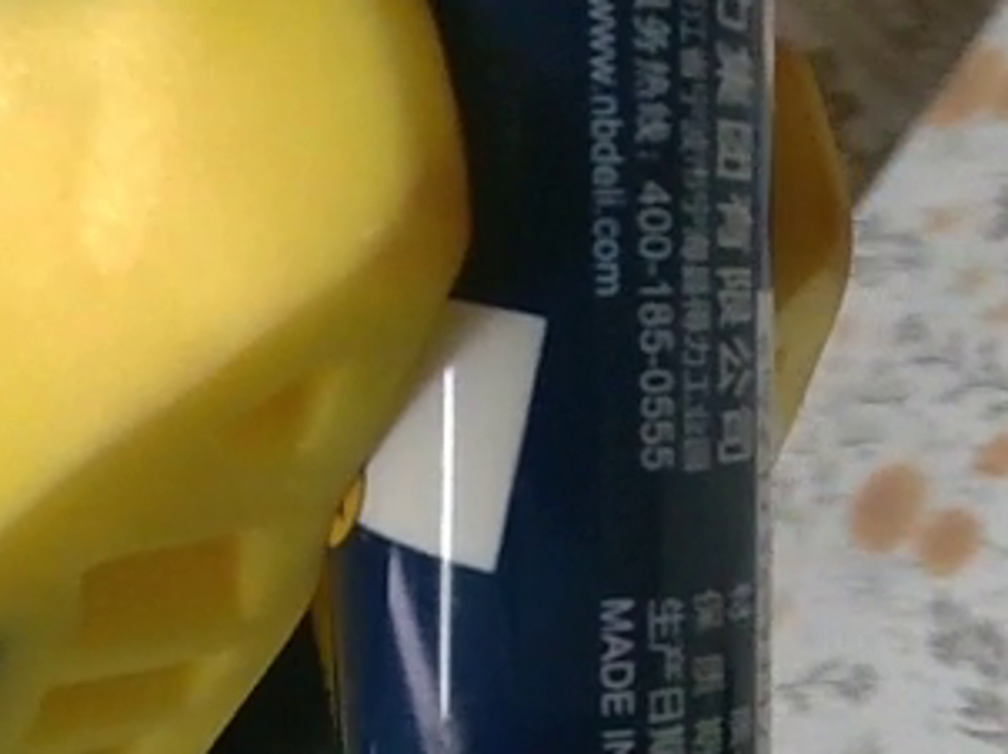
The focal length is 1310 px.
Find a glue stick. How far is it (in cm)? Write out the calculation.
Location: (552, 592)
Edge pixels: (368, 472), (762, 472)
Size in pixels = 762 - 368 = 394 px
Real size ≈ 2.0 cm
Depth = focal length × real size / size in pixels = 1310 × 2.0 / 394 = 6.6 cm
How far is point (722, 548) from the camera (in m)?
0.07
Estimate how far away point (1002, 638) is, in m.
0.47
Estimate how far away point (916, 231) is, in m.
0.60
